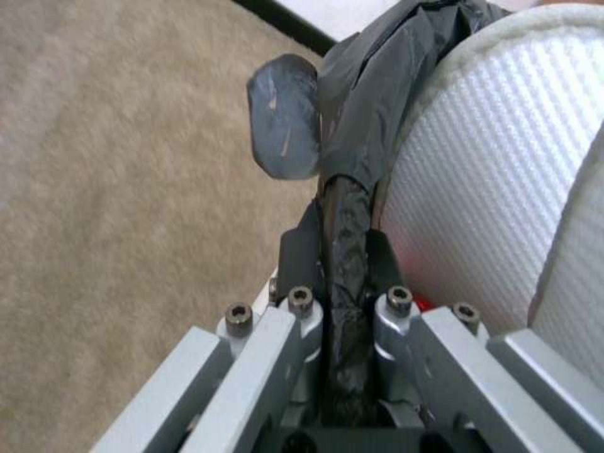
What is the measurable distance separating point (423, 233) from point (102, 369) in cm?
44.7

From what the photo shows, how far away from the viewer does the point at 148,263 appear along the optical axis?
485 millimetres

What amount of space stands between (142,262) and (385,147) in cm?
47.1

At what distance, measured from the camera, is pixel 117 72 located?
0.57 m

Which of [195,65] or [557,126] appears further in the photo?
[195,65]

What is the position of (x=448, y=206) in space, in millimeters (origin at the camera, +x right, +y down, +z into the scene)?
(67, -6, 141)

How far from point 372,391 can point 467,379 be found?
0.103 feet

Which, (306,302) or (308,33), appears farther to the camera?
(308,33)

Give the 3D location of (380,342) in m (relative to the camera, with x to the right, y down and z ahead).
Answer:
(0.024, 0.027, 0.093)

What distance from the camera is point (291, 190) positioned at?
65.2 centimetres

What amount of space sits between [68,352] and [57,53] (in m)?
0.39

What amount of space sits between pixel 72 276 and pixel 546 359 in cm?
53.0

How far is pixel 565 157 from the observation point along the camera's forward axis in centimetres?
11.6

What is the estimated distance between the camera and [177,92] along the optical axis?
0.61 metres

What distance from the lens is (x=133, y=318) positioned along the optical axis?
1.478ft

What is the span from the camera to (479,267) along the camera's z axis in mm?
143

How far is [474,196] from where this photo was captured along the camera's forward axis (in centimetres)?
13.4

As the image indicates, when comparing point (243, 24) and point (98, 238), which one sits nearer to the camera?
point (98, 238)

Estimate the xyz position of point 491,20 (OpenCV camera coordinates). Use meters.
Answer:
(0.076, -0.061, 0.123)

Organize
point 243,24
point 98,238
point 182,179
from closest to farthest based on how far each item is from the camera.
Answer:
point 98,238
point 182,179
point 243,24

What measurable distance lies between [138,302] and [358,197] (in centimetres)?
45.4

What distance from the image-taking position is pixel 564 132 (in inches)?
4.47

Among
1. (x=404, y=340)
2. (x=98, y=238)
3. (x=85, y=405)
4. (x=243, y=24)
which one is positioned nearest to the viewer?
(x=404, y=340)
